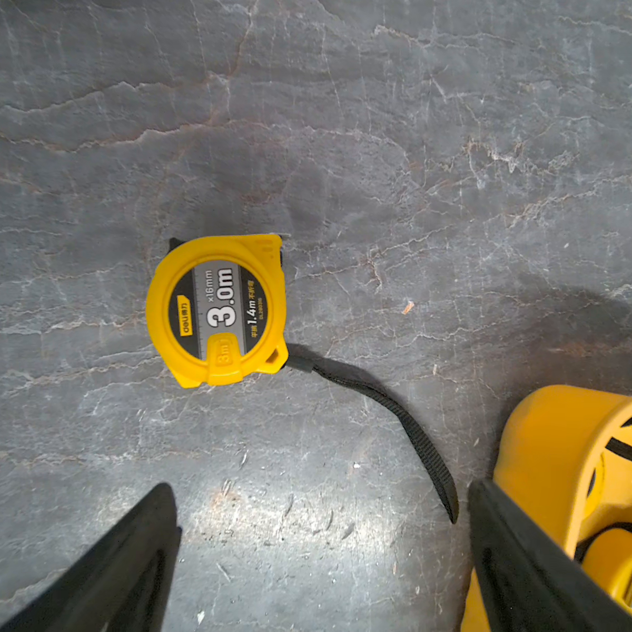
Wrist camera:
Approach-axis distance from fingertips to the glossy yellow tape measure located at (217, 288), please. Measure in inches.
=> 2.8 inches
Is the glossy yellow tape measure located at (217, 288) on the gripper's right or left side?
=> left
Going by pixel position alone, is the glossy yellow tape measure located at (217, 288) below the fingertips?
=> no
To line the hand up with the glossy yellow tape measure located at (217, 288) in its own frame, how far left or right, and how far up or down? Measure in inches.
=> left 1.7 inches / up 1.1 inches
